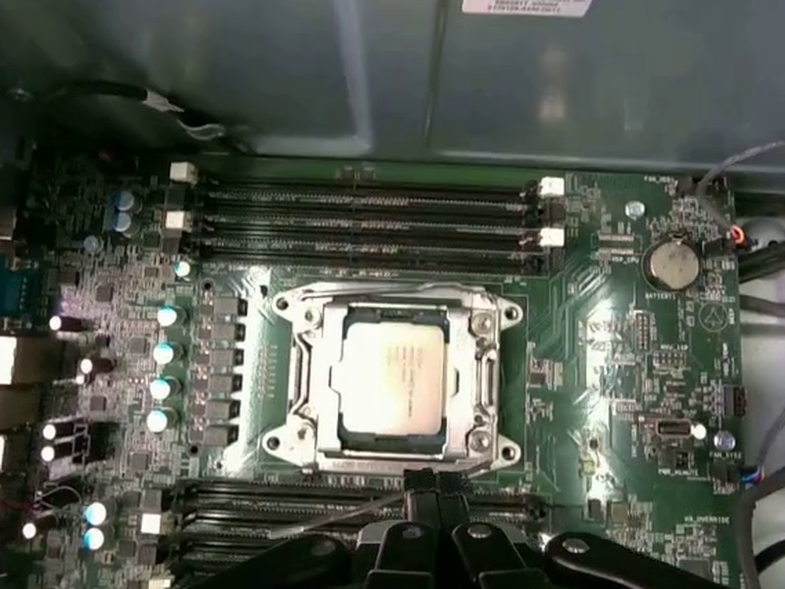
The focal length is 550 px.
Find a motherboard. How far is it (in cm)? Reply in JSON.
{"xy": [284, 333], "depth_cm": 22.4}
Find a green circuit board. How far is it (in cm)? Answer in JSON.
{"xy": [621, 406], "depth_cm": 22.1}
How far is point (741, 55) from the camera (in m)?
0.14
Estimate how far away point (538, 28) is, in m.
0.14
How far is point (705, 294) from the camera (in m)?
0.23
